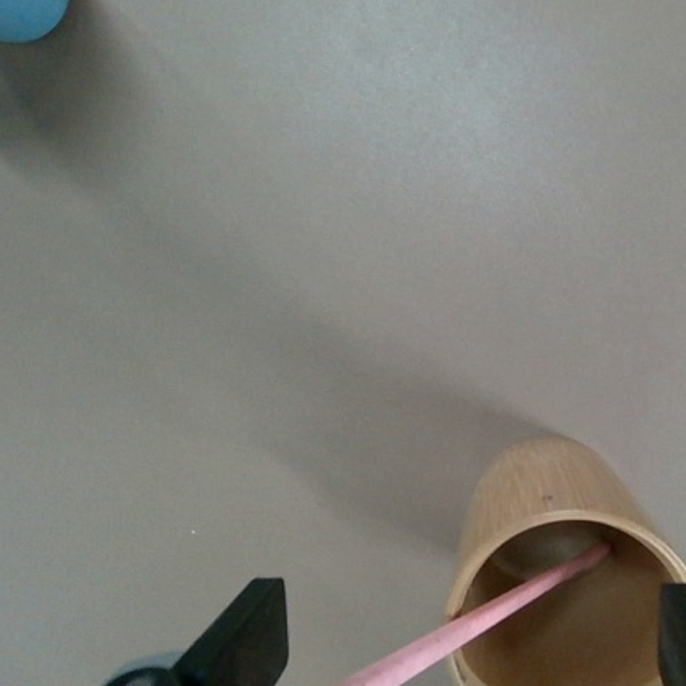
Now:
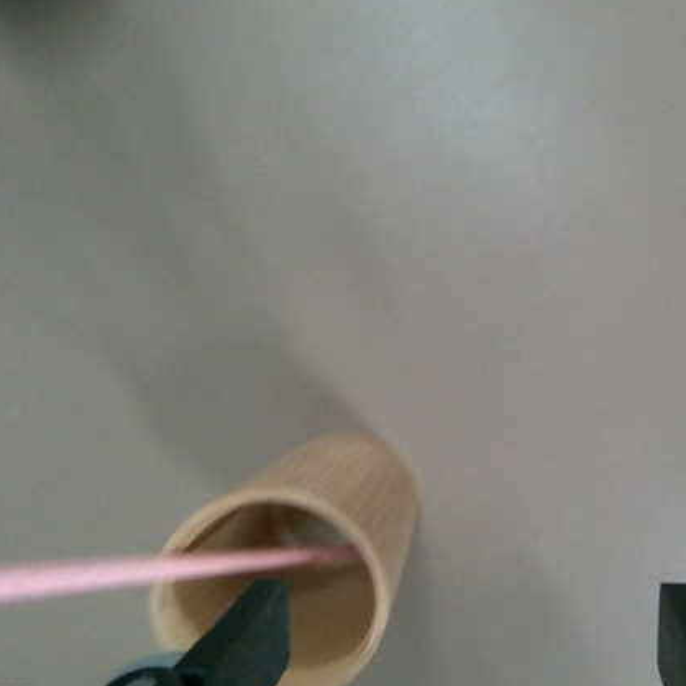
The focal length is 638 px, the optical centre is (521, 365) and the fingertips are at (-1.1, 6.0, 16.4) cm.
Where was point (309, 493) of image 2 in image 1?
[574, 506]
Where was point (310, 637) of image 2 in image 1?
[606, 658]
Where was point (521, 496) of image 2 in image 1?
out of view
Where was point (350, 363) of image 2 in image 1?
[504, 368]
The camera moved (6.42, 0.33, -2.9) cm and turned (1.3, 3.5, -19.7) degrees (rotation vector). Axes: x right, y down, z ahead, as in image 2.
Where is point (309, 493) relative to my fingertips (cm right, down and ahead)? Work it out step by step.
Match in image 1: (574, 506)
Lens distortion: small
With the camera's turn undone = (574, 506) rotated by (-1.3, -3.5, 19.7) degrees = (483, 524)
Disparity in x = 483 − 309 = 174 px
Pixels from centre = 483 − 521 = -38 px
Depth = (focal length × move right − pixels from centre × move ahead) / disparity = (638 × 6.42 − (-38) × (-2.9)) / 174 = (4095.96 − 110.2) / 174 = 3985.76 / 174 = 22.9 cm
Right of the camera = (x − centre x) × depth / focal length = (309 − 521) × 22.9 / 638 = -7.6 cm
Down from the camera = (y − centre y) × depth / focal length = (493 − 365) × 22.9 / 638 = 4.6 cm
From the fingertips = (right, down, depth) − fingertips = (-7.6, 4.6, 22.9) − (-1.1, 6.0, 16.4) = (-6.5, -1.4, 6.5) cm
Would closing now pinch that exact spot? no
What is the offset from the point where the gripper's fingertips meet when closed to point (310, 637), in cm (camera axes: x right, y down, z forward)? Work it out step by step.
Match in image 1: (606, 658)
Lens distortion: small
With the camera's turn undone = (606, 658) rotated by (-1.3, -3.5, 19.7) degrees = (461, 680)
Disparity in x = 461 − 310 = 151 px
Pixels from centre = 461 − 521 = -60 px
Depth = (focal length × move right − pixels from centre × move ahead) / disparity = (638 × 6.42 − (-60) × (-2.9)) / 151 = (4095.96 − 174) / 151 = 3921.96 / 151 = 26.0 cm
Right of the camera ≈ -8.7 cm
Down from the camera ≈ 11.2 cm
From the fingertips = (right, down, depth) − fingertips = (-8.7, 11.2, 26.0) − (-1.1, 6.0, 16.4) = (-7.6, 5.2, 9.6) cm
Would closing now pinch that exact spot? no
